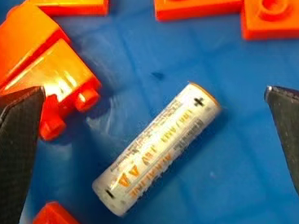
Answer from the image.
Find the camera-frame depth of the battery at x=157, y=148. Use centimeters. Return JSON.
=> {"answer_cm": 10.5}
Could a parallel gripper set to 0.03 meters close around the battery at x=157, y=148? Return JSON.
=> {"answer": true}
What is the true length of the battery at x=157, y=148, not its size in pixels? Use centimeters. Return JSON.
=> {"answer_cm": 5.1}
